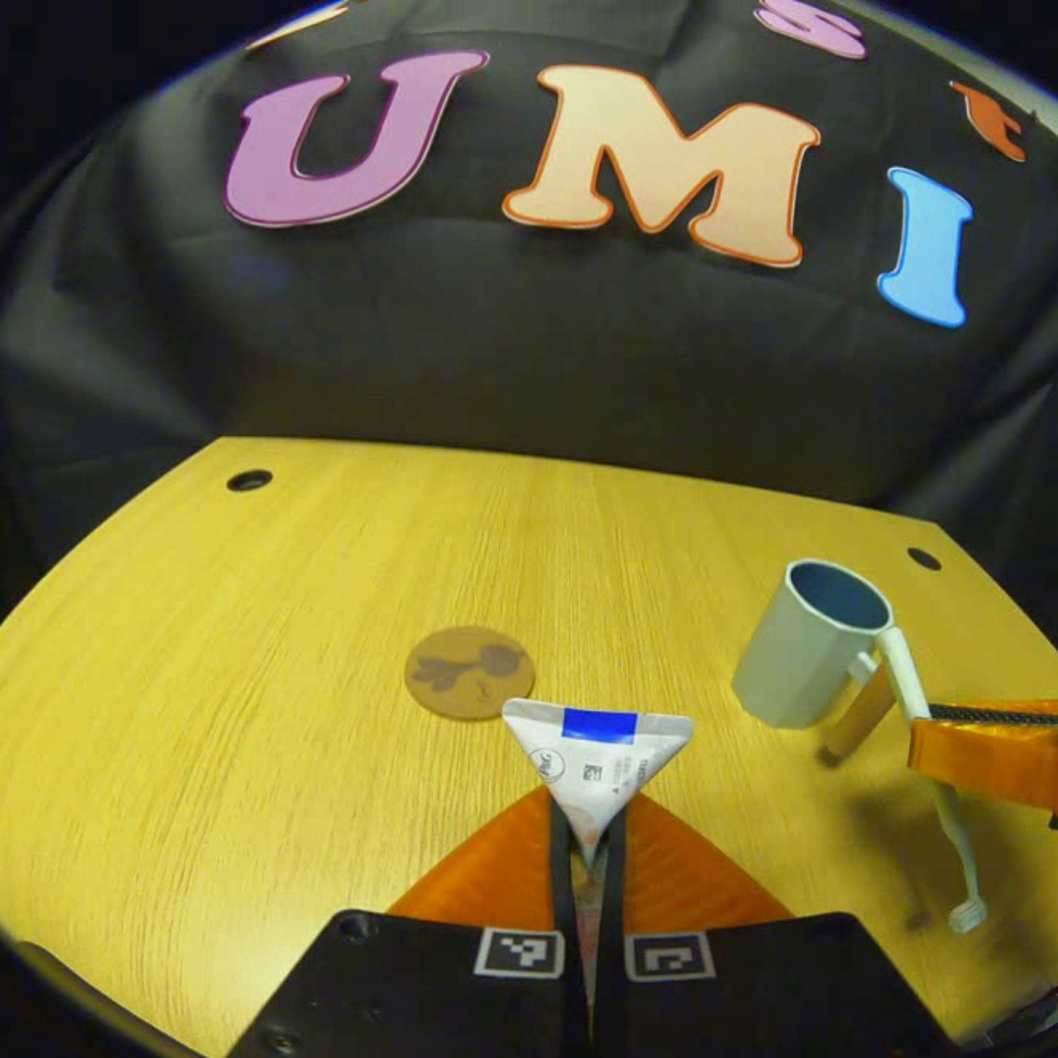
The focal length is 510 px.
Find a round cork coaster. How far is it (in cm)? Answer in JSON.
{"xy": [465, 665], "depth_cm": 32.9}
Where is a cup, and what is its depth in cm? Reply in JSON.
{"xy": [828, 644], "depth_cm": 27.5}
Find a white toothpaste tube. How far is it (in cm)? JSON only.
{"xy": [601, 753], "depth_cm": 13.0}
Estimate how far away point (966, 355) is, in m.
0.528
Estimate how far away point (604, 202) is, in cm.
39.8
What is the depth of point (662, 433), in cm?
61.2
